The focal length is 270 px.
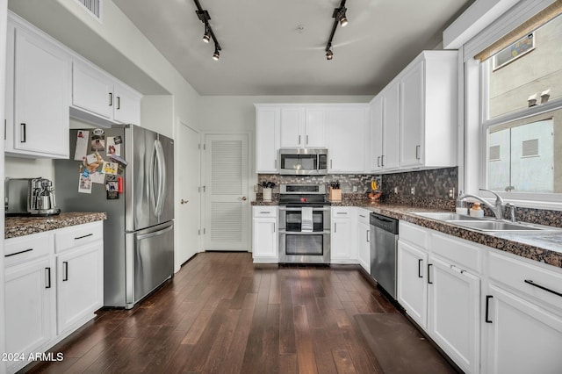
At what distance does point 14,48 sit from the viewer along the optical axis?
186cm

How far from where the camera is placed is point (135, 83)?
3148 mm

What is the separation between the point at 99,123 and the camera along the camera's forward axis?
2982 mm

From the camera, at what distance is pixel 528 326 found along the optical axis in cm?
116

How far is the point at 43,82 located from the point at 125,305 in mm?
2005

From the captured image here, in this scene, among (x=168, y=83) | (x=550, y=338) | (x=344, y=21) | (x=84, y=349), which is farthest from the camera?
(x=168, y=83)

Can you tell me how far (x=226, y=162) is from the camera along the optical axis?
4668 mm

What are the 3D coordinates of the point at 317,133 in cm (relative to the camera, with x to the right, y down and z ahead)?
(57, -84, 416)

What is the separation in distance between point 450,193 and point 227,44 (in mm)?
2850

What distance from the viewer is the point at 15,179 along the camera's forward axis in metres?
2.13

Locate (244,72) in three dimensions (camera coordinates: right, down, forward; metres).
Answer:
(-0.51, -1.59, 3.71)

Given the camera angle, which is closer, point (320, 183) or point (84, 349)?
point (84, 349)

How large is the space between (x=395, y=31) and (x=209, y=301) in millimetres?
3312

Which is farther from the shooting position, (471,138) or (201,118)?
(201,118)

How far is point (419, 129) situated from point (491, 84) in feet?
2.15

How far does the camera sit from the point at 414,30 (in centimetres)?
268

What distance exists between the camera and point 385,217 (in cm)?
279

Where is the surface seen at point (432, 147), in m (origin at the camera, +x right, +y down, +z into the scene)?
(1.46, -0.38, 2.57)

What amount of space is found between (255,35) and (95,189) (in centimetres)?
219

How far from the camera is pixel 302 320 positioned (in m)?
2.29

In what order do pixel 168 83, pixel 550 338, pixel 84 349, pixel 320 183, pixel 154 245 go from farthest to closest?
pixel 320 183 → pixel 168 83 → pixel 154 245 → pixel 84 349 → pixel 550 338

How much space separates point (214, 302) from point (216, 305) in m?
0.07
